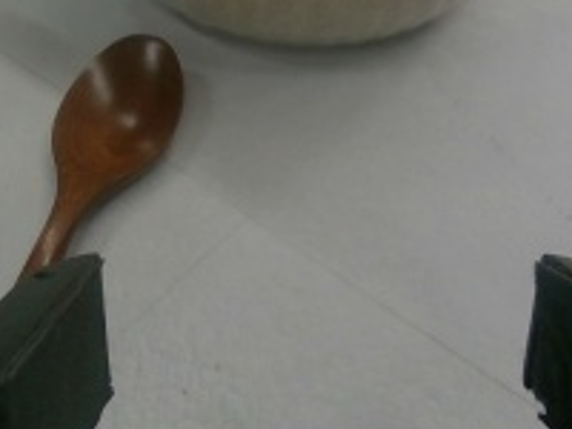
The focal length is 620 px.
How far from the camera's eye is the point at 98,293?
96 mm

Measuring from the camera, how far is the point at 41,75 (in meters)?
0.239

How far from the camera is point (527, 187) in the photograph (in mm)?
218

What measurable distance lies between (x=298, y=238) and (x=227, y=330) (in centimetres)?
4.0

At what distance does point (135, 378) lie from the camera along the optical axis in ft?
0.539

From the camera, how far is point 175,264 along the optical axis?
18.8 centimetres

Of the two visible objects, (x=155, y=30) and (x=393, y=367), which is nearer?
(x=393, y=367)

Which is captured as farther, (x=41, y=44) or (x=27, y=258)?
(x=41, y=44)

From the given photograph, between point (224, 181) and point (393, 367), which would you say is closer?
point (393, 367)

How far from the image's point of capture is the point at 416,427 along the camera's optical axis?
0.161 meters

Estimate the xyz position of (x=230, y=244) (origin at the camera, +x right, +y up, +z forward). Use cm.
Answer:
(-1.8, -1.0, 19.4)

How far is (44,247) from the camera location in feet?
0.594

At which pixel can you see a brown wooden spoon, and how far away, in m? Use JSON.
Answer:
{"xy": [101, 127], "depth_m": 0.207}

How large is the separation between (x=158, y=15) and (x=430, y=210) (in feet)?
0.468

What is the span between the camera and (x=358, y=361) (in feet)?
0.566

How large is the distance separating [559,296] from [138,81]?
0.536ft

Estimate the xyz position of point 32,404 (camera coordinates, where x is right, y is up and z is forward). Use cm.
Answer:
(-3.0, -2.2, 7.0)

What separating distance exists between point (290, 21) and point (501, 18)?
0.107 meters
